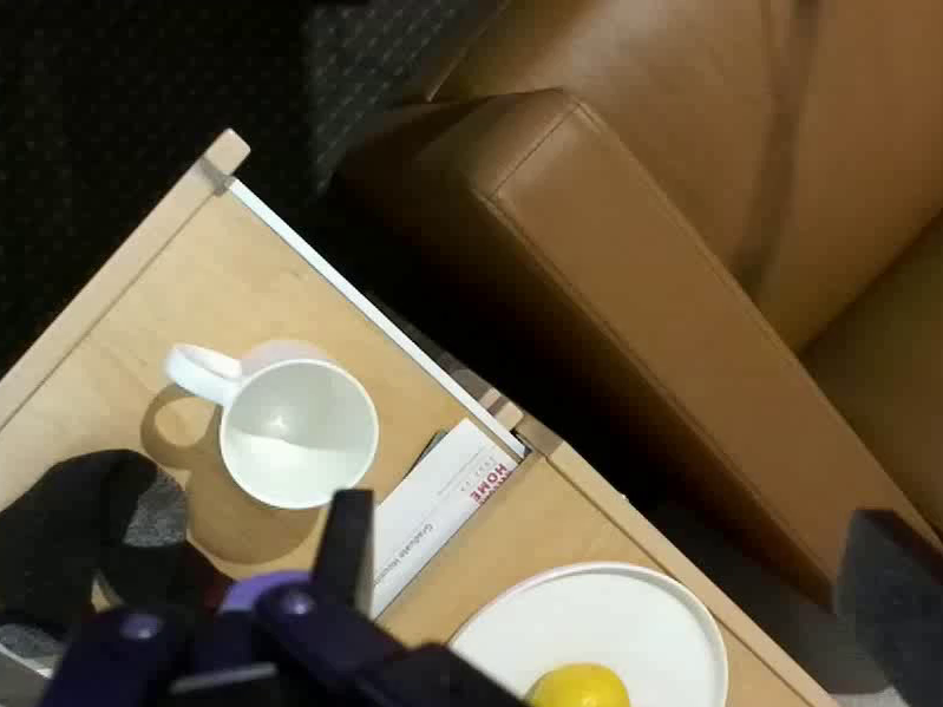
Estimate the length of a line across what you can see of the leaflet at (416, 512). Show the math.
True span ~ 5.5 cm
Edges: (393, 491), (447, 541)
Span in pixels = sqrt((447 - 393)**2 + (541 - 491)**2) = 74 px
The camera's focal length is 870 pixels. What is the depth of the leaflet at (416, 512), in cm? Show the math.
Distance = focal length * true span / span in pixels = 870 * 5.5 / 74 = 64.7 cm
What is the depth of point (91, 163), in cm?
115.8
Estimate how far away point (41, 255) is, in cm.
117.6
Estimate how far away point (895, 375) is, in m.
0.92
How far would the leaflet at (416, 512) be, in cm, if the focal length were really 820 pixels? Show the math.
Distance = focal length * true span / span in pixels = 820 * 5.5 / 74 = 60.9 cm
